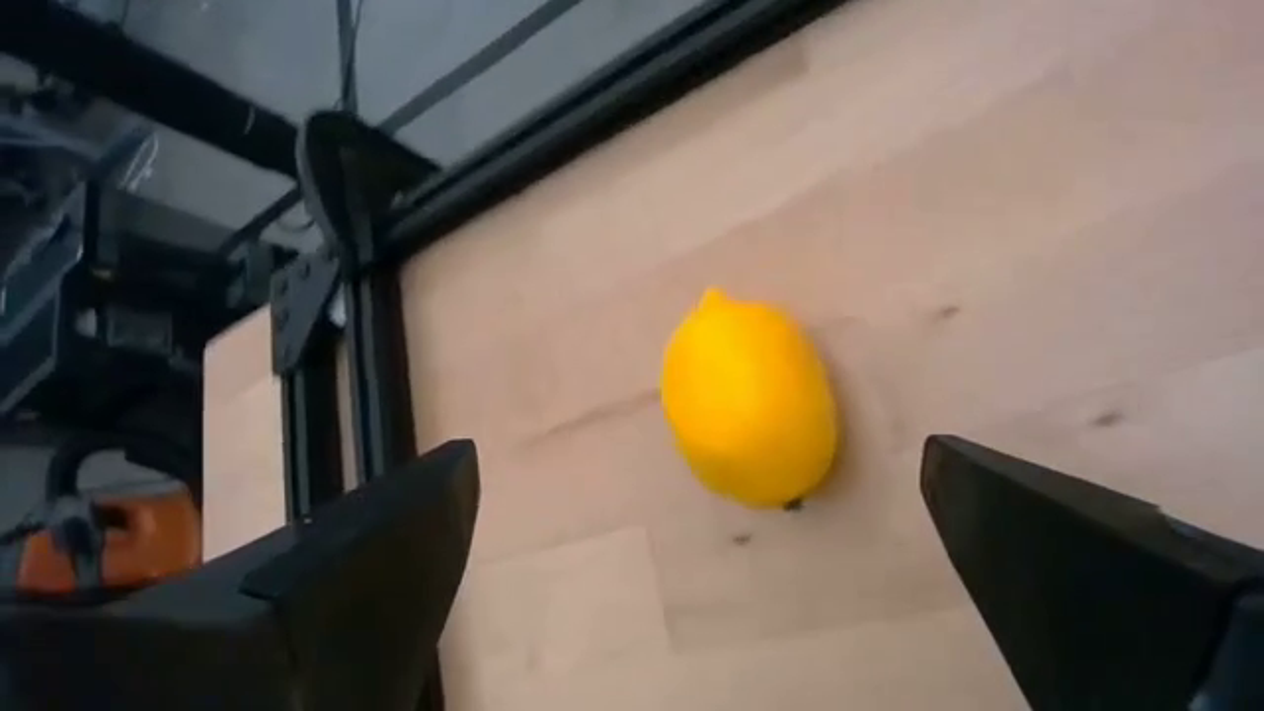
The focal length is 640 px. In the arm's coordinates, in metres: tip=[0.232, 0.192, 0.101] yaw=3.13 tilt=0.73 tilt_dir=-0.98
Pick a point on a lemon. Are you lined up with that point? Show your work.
Lemon: pixel (747, 397)
Spot straight below the gripper: (810, 490)
Gap right in the image ≈ -0.012 m
Gap up in the image ≈ 0.025 m
Image right, in the arm's axes = (cos(yaw), sin(yaw)) = (cos(3.13), sin(3.13)) = (-1.000, 0.012)
Image up, in the arm's axes = (-sin(yaw), cos(yaw)) = (-0.012, -1.000)
Move = gap right × image right + gap up × image up = -0.012 × (-1.000, 0.012) + 0.025 × (-0.012, -1.000) = (0.012, -0.025) m
Goal = tip + move = (0.232, 0.192) + (0.012, -0.025) = (0.244, 0.167) m
Distance to move = √(0.012² + (-0.025)²) = 0.028 m
Lined up (within 0.02 m)? 0.028 ≥ 0.02, so no
